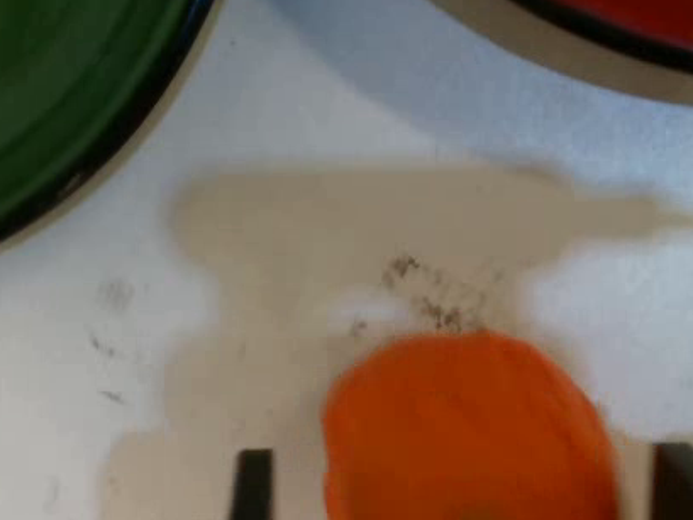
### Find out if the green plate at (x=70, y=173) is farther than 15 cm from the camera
yes

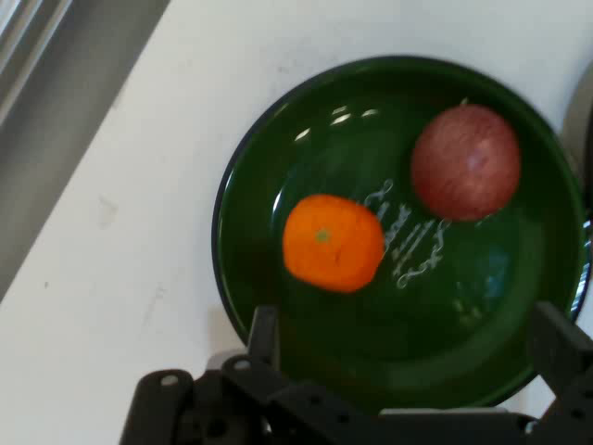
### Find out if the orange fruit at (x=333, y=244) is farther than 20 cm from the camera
yes

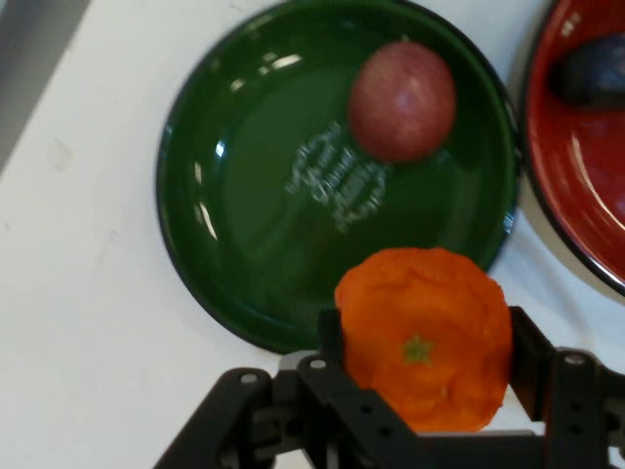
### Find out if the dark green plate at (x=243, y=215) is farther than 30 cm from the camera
yes

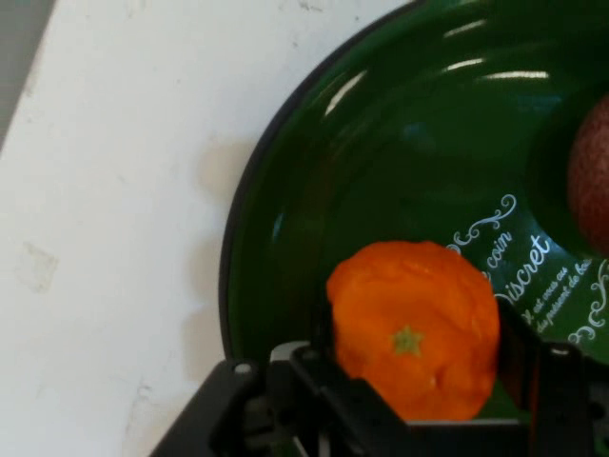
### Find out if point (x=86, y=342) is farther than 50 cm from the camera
no

